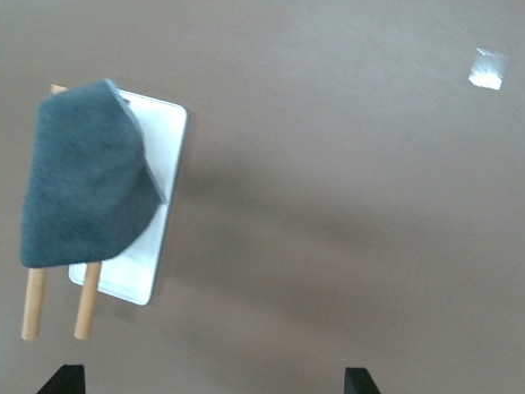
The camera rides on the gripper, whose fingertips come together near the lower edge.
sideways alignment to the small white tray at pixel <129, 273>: Left 13 cm
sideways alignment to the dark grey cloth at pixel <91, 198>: Left 12 cm
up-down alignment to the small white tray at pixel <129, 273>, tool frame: Down 4 cm
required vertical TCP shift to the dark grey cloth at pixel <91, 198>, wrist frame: Up 5 cm
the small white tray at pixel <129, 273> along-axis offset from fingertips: 35 cm
